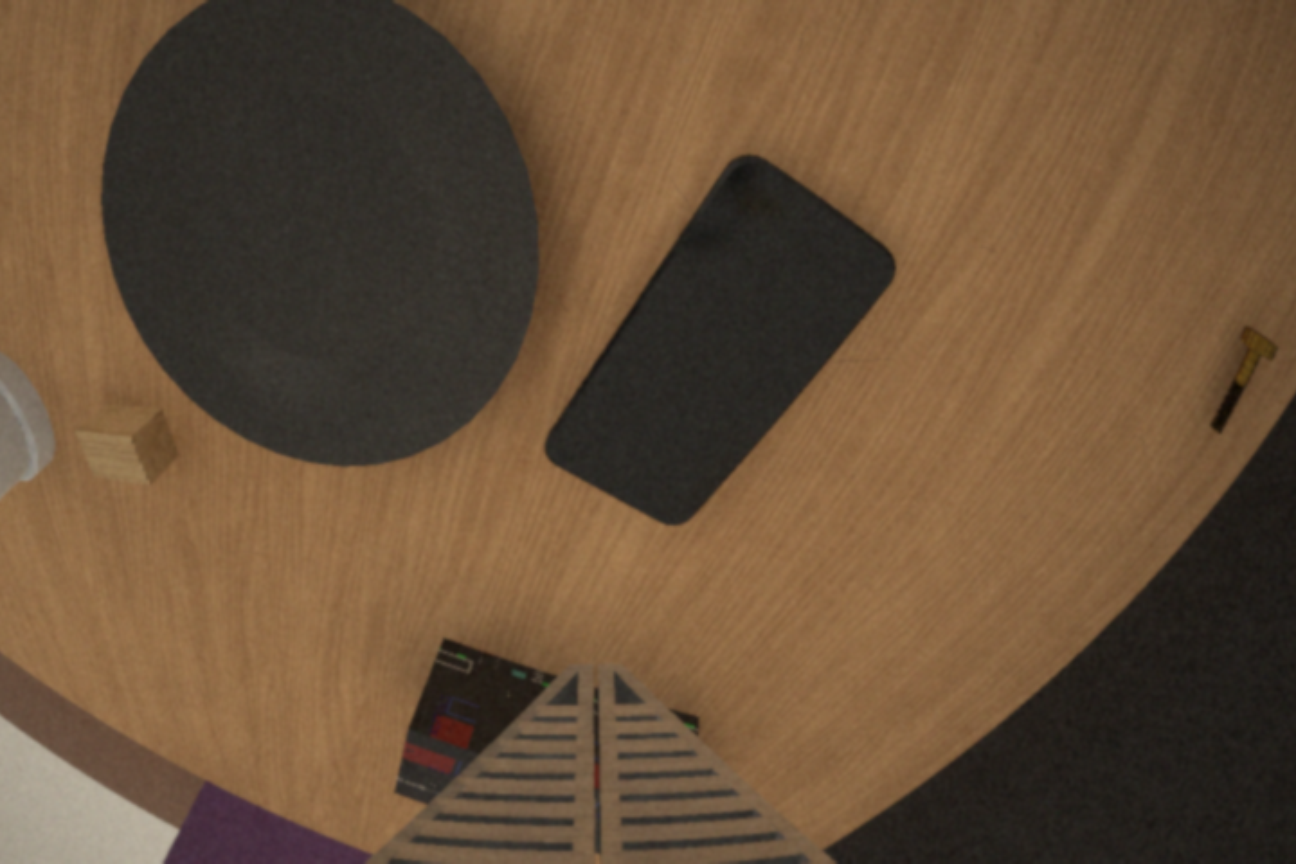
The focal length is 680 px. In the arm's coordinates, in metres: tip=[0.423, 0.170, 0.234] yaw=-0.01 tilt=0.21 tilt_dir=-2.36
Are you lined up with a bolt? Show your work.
Bolt: at (1242, 375)
Spot straight below the gripper: (652, 341)
Error right in the picture ≈ 0.265 m
Error up in the picture ≈ 0.013 m (as if seen from straight overhead; perspective puts the point's pixel below the landing spot)
Picture right, in the arm's axes = (cos(yaw), sin(yaw)) = (cos(-0.01), sin(-0.01)) = (1.000, -0.010)
Picture up, in the arm's axes = (-sin(yaw), cos(yaw)) = (0.010, 1.000)
Move = error right · picture right + error up · picture up = 0.265 · (1.000, -0.010) + 0.013 · (0.010, 1.000) = (0.265, 0.010) m
Target = tip + move = (0.423, 0.170) + (0.265, 0.010) = (0.688, 0.180) m
Distance to move = √(0.265² + 0.010²) = 0.265 m
Lined up (within 0.02 m)? 0.265 ≥ 0.02, so no
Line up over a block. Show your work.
Block: at (128, 443)
Spot straight below the gripper: (652, 341)
Error right in the picture ≈ -0.252 m
Error up in the picture ≈ -0.053 m
Picture right, in the arm's axes = (cos(yaw), sin(yaw)) = (cos(-0.01), sin(-0.01)) = (1.000, -0.010)
Picture up, in the arm's axes = (-sin(yaw), cos(yaw)) = (0.010, 1.000)
Move = error right · picture right + error up · picture up = -0.252 · (1.000, -0.010) + (-0.053) · (0.010, 1.000) = (-0.253, -0.050) m
Target = tip + move = (0.423, 0.170) + (-0.253, -0.050) = (0.170, 0.120) m
Distance to move = √((-0.253)² + (-0.050)²) = 0.258 m
Lined up already (within 0.02 m)? 0.258 ≥ 0.02, so no
